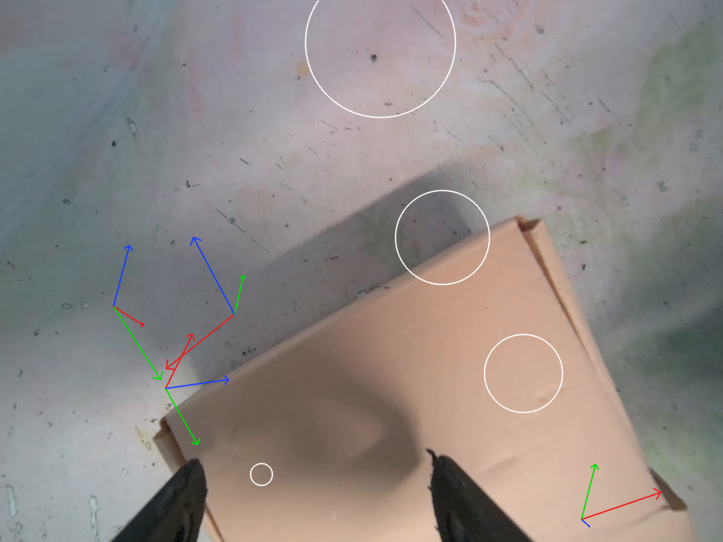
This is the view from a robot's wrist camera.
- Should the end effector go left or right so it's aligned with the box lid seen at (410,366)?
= right
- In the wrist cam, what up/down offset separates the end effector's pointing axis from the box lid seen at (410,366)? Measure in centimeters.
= up by 2.2
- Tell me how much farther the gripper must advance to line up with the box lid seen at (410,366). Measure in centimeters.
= 1.6
